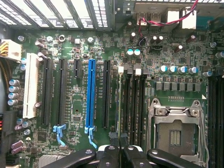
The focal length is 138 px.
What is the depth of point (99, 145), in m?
0.19
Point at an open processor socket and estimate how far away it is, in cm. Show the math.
Position in the image: (175, 130)
Edge pixels: (147, 131), (204, 132)
Apparent size = √((204 − 147)² + (132 − 131)²) = 57 px
True size ≈ 7.5 cm
Depth = focal length × true size ÷ apparent size = 138 × 7.5 ÷ 57 = 18.2 cm
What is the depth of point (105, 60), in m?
0.19
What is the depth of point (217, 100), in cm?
18.5
